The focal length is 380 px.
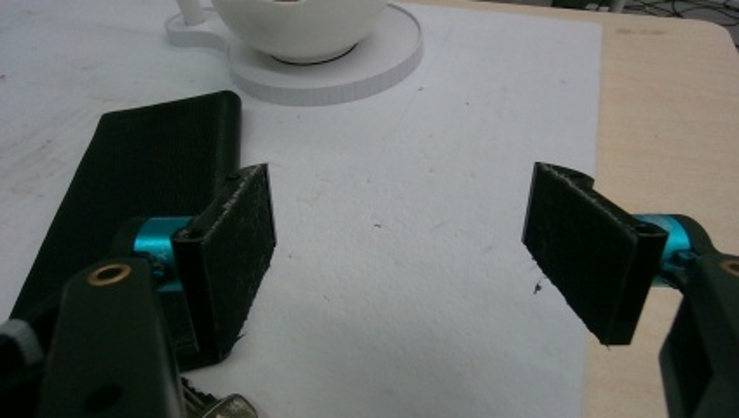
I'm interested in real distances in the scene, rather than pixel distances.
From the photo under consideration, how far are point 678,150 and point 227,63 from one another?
0.344m

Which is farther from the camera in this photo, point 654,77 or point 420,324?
point 654,77

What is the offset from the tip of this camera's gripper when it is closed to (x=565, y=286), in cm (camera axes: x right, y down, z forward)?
(3.9, 1.3, -2.0)

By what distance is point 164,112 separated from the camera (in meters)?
0.251

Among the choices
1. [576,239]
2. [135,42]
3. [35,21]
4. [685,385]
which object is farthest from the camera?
[35,21]

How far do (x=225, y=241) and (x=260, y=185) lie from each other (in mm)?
26

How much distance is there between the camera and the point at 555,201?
3.79 inches

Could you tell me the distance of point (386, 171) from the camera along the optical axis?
227 millimetres

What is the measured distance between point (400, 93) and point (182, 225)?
0.229 m

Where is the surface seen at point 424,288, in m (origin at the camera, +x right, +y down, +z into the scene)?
(0.025, 0.037, 0.174)

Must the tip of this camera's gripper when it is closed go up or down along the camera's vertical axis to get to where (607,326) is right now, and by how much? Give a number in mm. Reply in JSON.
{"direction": "down", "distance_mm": 18}

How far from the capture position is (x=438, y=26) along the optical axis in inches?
14.01

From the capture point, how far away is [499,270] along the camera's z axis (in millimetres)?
177

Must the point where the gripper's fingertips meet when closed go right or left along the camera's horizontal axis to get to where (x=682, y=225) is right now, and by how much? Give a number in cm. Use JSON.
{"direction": "right", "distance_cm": 6.0}

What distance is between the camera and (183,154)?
220 mm

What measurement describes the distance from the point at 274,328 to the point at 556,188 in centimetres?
12.7

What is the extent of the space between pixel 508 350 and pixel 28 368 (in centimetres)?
14.7

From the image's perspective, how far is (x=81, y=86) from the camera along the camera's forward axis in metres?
0.324

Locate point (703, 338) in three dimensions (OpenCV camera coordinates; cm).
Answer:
(5.4, 2.1, 6.0)

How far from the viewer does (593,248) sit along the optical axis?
8.2cm

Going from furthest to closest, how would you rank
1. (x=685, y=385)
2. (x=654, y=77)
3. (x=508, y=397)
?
1. (x=654, y=77)
2. (x=508, y=397)
3. (x=685, y=385)

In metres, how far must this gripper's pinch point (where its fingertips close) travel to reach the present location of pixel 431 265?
0.075

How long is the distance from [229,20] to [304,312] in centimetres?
21.1

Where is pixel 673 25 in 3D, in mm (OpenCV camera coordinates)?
(304, -183, 376)

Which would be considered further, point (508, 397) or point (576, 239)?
point (508, 397)

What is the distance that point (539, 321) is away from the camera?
160 millimetres
